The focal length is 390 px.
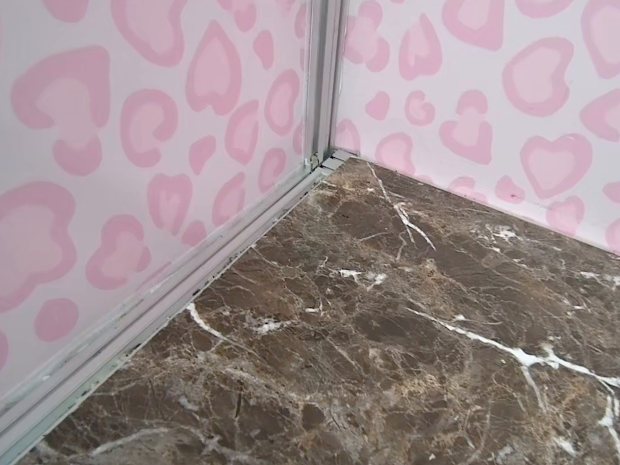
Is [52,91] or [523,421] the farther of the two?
[52,91]

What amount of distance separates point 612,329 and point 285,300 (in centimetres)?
29.2

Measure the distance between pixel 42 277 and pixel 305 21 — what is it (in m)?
0.365

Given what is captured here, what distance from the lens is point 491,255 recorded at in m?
0.388

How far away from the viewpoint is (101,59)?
300 mm

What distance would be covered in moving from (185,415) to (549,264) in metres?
0.362

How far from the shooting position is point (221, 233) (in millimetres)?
464

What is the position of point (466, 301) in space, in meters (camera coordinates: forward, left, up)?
(0.336, -0.141, -0.059)

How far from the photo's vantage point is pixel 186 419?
0.810 feet

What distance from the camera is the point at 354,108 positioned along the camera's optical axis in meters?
0.540

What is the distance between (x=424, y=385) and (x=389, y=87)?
0.357m

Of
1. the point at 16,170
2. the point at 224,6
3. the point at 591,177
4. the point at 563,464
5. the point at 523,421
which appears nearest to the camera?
the point at 563,464

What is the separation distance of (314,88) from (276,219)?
7.17 inches

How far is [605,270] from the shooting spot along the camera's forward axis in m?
0.379

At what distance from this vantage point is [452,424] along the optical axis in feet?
0.811

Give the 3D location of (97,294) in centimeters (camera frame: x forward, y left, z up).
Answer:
(35.0, 17.8, -5.2)

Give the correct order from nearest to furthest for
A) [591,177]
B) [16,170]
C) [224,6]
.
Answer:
1. [16,170]
2. [224,6]
3. [591,177]

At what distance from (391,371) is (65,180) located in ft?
0.873

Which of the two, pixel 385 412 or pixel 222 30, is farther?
pixel 222 30

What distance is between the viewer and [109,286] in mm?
357

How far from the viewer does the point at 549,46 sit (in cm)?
39.4

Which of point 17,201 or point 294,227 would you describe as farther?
point 294,227

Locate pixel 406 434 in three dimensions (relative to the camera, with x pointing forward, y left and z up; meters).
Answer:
(0.242, -0.064, -0.125)
